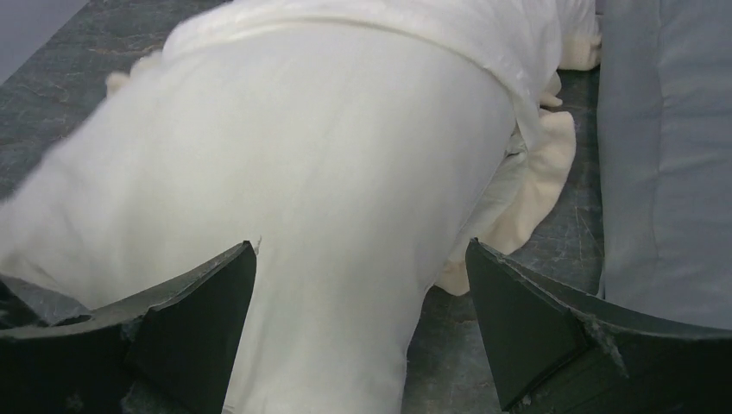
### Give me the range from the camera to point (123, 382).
Point (123, 382) sits about 68 mm away.

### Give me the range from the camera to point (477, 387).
Point (477, 387) sits about 349 mm away.

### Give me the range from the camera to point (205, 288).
Point (205, 288) sits about 102 mm away.

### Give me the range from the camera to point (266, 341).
Point (266, 341) sits about 224 mm away.

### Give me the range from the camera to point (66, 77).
Point (66, 77) sits about 569 mm away.

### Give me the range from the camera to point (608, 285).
Point (608, 285) sits about 325 mm away.

